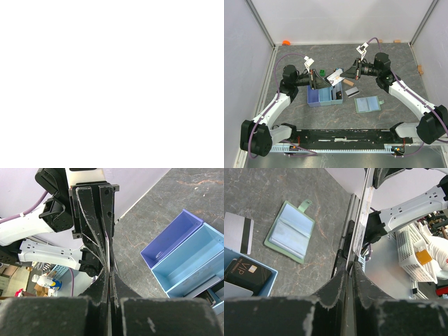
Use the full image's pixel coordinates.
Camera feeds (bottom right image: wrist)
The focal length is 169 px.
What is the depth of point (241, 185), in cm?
38.8
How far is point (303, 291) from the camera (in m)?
0.396
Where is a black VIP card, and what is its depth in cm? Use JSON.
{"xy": [247, 271], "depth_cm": 26.4}
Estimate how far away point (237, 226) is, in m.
0.344
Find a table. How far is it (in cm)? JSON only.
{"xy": [320, 199], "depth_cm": 60.6}
